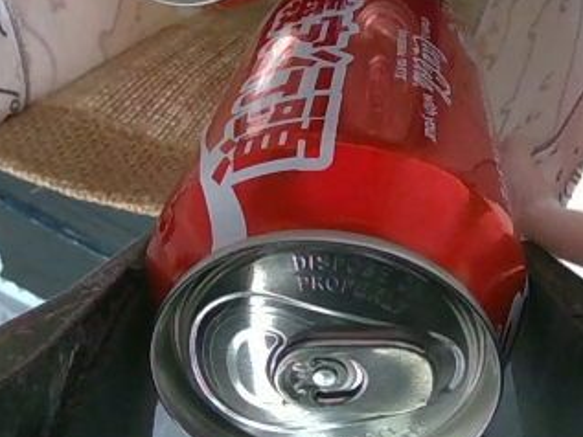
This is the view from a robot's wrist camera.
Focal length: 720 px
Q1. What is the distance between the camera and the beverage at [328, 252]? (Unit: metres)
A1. It's about 0.101 metres away.

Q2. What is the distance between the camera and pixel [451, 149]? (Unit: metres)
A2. It's about 0.116 metres away.

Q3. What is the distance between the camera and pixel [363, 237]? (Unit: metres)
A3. It's about 0.099 metres away.

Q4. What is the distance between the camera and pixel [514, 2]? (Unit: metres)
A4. It's about 0.240 metres away.

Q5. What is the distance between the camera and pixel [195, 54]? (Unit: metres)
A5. It's about 0.244 metres away.

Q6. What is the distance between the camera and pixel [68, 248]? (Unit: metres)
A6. It's about 0.411 metres away.

